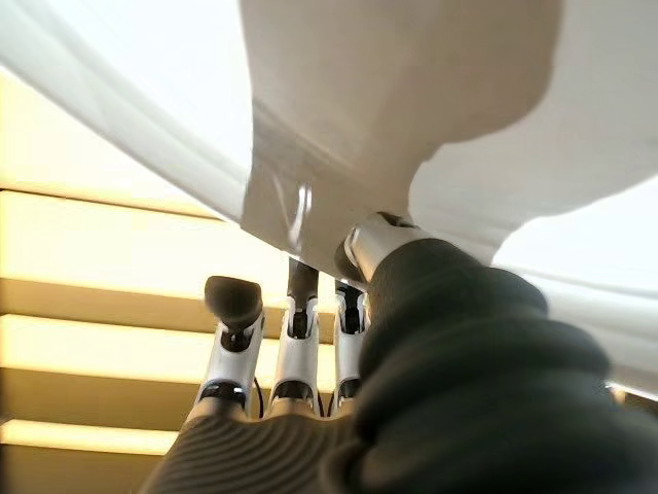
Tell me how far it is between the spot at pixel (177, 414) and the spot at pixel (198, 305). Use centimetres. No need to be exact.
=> 16 cm.
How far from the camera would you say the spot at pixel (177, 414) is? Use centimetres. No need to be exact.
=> 45 cm.
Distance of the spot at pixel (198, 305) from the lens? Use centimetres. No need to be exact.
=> 44 cm.
